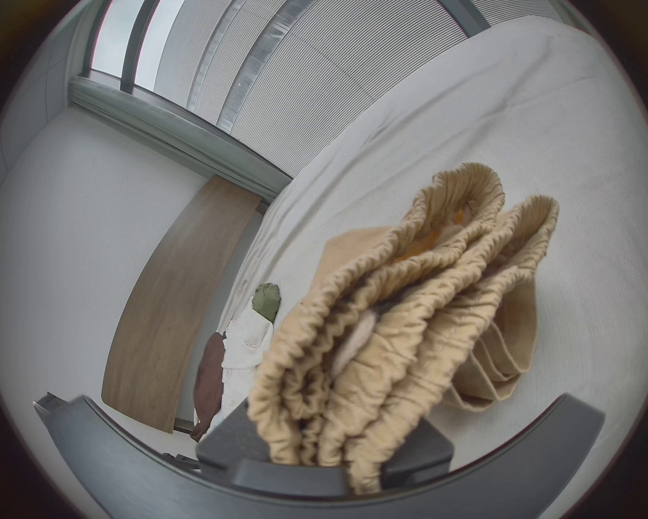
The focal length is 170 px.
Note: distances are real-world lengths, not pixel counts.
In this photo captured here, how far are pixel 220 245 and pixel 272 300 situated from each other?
0.785 metres

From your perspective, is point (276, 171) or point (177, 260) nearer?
point (177, 260)

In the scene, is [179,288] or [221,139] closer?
[179,288]

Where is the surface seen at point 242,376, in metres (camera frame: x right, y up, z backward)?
(-0.146, -0.211, -0.264)

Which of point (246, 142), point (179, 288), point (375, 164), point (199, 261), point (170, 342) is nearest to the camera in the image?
point (375, 164)

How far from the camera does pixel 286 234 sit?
512mm

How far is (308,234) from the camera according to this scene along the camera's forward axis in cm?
37.2

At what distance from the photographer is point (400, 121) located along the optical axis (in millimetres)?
286

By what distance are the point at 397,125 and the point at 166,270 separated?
1.089 metres

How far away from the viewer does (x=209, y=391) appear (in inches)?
13.38

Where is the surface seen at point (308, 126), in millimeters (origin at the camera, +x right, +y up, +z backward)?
(-78, 730, -816)

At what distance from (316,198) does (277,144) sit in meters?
0.764

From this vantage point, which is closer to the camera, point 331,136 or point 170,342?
point 170,342

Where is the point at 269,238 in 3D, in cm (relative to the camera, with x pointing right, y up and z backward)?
(-21.1, 8.5, -66.9)

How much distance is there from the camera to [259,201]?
1177mm

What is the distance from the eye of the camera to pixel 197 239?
85.3 cm

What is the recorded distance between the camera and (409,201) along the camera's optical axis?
188 mm

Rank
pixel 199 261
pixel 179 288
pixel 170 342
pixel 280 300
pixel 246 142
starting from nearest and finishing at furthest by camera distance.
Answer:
pixel 280 300 → pixel 170 342 → pixel 179 288 → pixel 199 261 → pixel 246 142

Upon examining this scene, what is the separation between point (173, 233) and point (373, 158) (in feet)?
3.403

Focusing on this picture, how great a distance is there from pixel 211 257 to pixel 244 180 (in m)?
0.555

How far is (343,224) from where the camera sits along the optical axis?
0.282 metres

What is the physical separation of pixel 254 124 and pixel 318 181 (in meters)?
0.738

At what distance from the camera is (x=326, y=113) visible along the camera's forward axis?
743 mm
